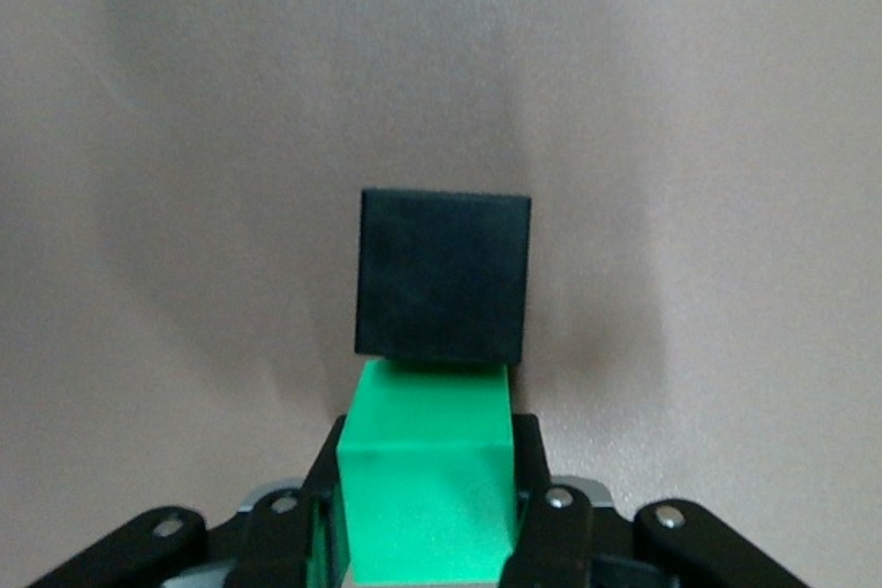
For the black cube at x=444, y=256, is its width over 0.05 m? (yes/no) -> No
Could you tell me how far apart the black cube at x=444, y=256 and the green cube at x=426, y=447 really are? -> Around 0.037 m, point to point.
